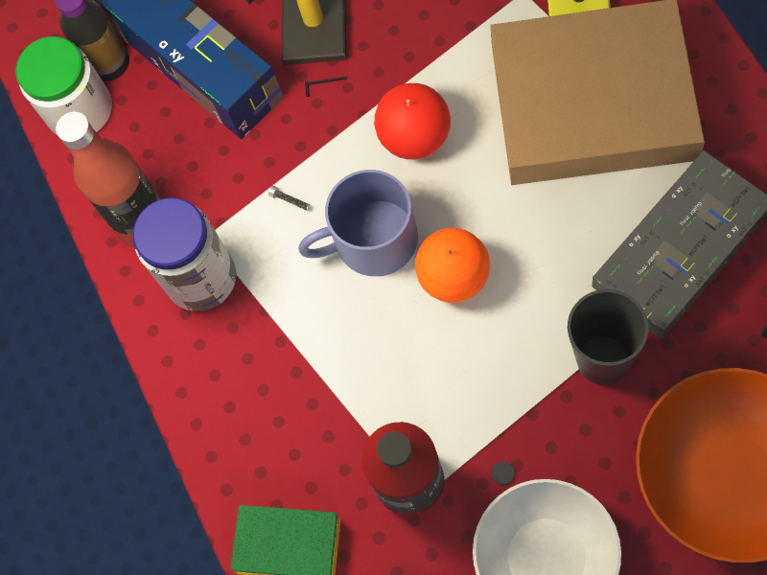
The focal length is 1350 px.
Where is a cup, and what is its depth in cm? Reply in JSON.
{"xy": [606, 334], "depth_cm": 134.1}
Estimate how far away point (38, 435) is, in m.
2.176
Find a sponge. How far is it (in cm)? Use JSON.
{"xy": [285, 541], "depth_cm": 129.0}
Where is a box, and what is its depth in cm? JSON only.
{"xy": [595, 92], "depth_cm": 139.1}
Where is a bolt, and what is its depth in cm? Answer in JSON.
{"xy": [288, 198], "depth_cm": 143.0}
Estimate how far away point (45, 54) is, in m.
1.415
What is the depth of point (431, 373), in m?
1.358
